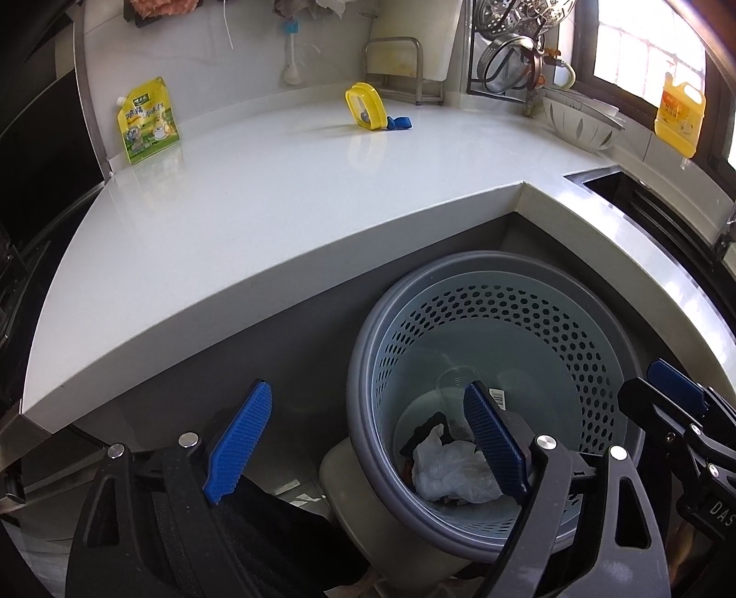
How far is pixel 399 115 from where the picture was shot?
1.314 ft

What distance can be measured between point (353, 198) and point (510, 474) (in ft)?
0.611

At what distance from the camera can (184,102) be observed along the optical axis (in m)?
0.390

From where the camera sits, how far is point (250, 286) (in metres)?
0.145

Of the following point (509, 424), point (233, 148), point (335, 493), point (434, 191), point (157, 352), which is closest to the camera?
point (509, 424)

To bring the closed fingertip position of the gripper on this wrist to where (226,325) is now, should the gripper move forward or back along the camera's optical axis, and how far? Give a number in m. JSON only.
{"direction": "forward", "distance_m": 0.022}

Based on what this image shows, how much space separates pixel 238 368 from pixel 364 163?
8.12 inches

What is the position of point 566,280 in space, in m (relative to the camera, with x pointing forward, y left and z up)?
(0.231, -0.198, 0.027)

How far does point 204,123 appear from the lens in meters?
0.449

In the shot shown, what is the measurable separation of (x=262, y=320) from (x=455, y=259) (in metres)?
0.173

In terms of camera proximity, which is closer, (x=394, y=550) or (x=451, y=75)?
(x=394, y=550)

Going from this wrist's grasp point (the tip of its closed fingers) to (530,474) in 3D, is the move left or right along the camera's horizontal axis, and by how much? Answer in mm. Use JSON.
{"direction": "right", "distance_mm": 44}

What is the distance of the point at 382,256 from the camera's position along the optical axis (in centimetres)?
19.3

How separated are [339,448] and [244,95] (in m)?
0.741

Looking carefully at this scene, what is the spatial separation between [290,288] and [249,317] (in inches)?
1.21

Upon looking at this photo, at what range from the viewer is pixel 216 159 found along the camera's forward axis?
284 mm

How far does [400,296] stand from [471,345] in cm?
17.1

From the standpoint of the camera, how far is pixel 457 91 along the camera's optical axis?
0.475 metres

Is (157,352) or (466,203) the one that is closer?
(157,352)

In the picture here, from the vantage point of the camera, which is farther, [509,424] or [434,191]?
[434,191]

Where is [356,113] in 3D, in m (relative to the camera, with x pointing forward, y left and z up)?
(0.325, 0.017, 0.270)

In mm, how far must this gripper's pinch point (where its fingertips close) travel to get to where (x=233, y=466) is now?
74

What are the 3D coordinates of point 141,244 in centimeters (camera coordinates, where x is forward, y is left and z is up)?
(17.0, 18.4, 5.1)

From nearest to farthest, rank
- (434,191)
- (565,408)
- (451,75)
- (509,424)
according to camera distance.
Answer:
(509,424) → (434,191) → (565,408) → (451,75)

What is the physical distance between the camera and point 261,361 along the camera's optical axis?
0.648 feet

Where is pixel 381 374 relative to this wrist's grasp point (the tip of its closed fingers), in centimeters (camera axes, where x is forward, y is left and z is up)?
(11.1, -1.2, -2.4)

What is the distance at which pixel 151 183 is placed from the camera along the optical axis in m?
0.267
